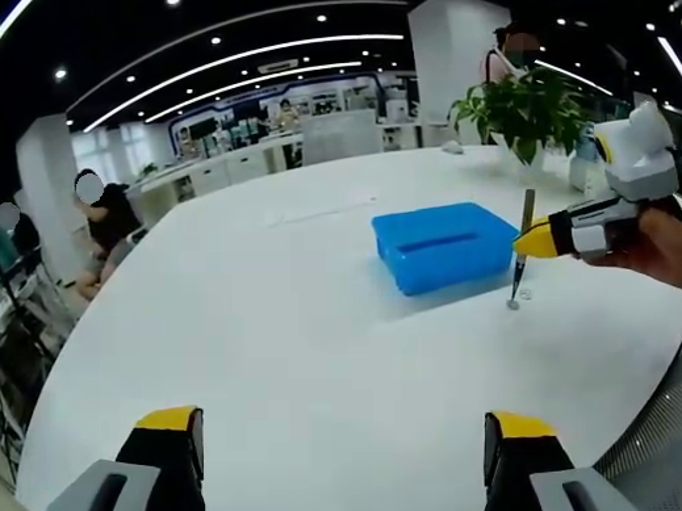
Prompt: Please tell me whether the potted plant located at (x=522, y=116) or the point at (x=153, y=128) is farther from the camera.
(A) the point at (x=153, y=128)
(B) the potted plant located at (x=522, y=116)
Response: (A)

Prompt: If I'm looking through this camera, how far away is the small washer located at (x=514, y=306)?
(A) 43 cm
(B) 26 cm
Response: (B)

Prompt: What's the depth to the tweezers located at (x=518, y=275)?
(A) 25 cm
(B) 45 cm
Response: (A)

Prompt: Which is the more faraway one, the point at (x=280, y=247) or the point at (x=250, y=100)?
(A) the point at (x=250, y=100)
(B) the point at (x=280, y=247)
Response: (A)

